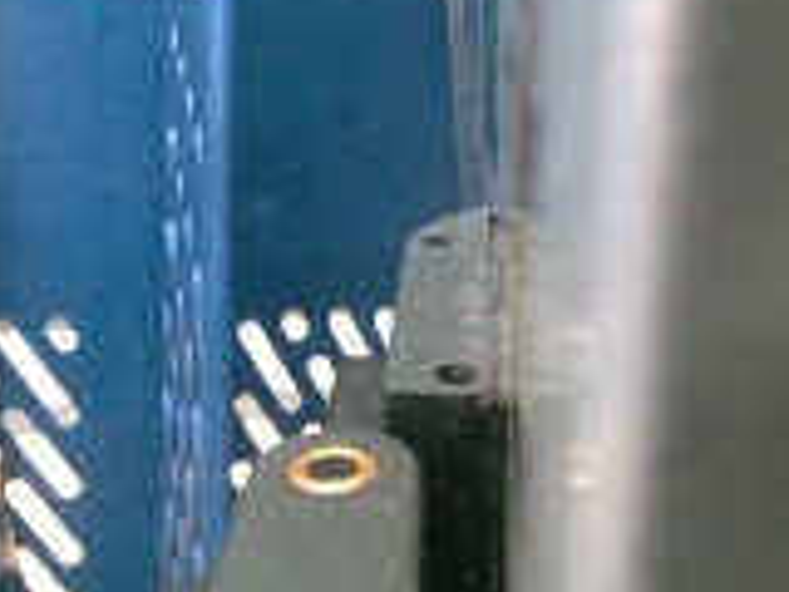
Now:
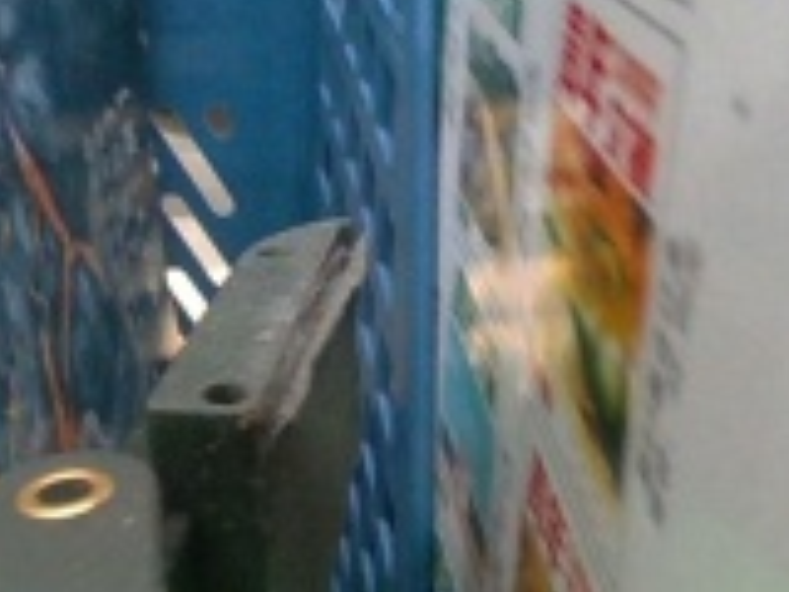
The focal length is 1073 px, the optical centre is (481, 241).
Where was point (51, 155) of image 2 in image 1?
out of view
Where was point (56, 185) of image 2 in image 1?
out of view
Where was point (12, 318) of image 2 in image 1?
out of view
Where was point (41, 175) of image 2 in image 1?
out of view
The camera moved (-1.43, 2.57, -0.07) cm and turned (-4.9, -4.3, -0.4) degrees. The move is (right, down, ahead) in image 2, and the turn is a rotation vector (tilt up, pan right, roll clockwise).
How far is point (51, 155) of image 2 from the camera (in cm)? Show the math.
In image 1: out of view, so can't triangulate
Depth by eye ≈ 16.3 cm
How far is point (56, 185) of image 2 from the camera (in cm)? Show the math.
In image 1: out of view, so can't triangulate
Depth by eye ≈ 16.4 cm
